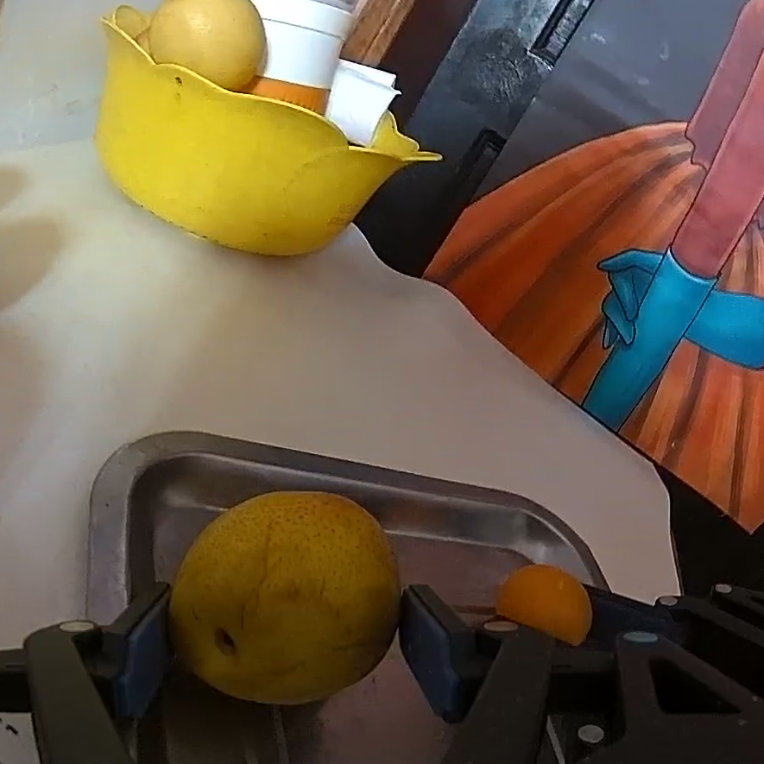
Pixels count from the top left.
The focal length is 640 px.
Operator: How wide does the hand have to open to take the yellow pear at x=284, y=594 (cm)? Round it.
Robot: 5 centimeters
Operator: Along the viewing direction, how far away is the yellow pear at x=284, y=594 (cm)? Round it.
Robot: 12 centimeters
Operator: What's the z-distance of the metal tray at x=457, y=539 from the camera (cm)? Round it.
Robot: 24 centimeters
